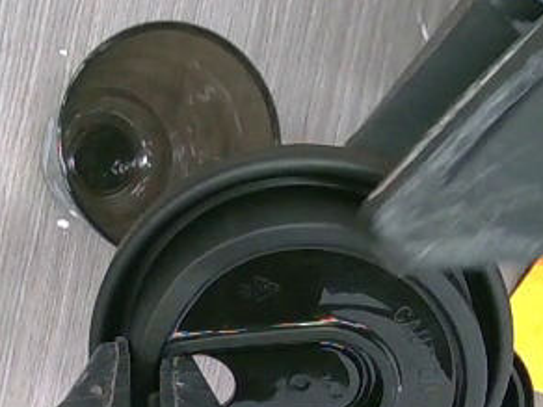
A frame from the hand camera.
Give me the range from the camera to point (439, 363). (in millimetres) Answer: About 142 mm
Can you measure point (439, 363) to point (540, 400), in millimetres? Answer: About 400 mm
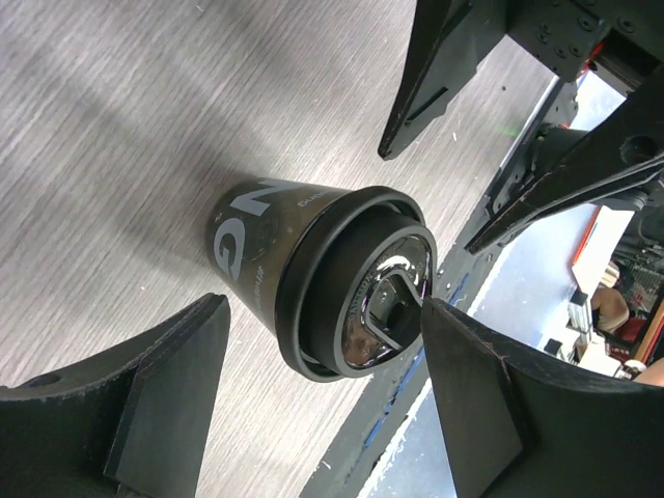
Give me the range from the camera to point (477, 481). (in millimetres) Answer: About 93 mm
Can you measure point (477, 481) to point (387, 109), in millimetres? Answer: About 252 mm
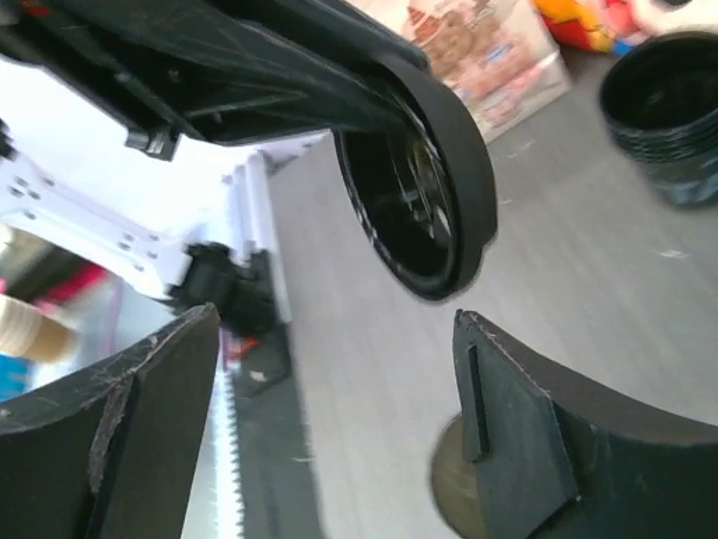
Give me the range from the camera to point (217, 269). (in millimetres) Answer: About 596 mm
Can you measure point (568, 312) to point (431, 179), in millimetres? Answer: About 321 mm
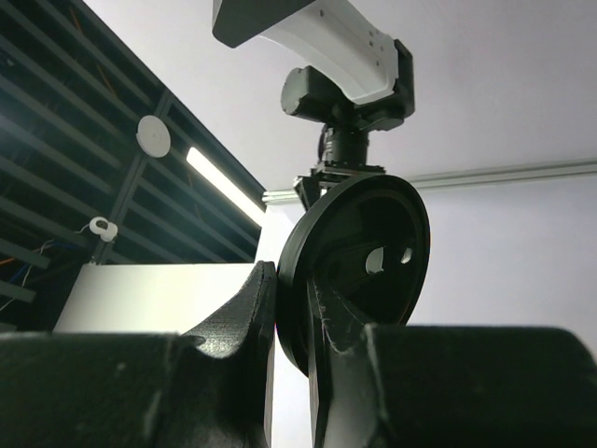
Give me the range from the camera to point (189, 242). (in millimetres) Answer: About 1966 mm
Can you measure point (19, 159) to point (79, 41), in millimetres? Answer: About 607 mm
